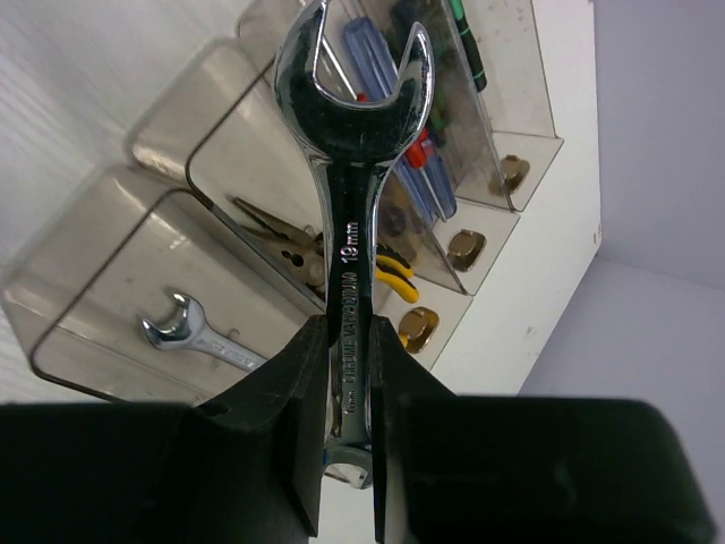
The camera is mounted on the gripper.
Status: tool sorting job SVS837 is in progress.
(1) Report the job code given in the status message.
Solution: SVS837
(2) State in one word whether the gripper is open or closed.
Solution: closed
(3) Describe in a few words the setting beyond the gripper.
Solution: clear plastic bins holding hand tools
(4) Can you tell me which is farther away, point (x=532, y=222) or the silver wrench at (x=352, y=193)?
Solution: point (x=532, y=222)
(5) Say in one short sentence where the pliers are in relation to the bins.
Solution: The pliers are in a clear plastic bin, next to the bin with the small wrench.
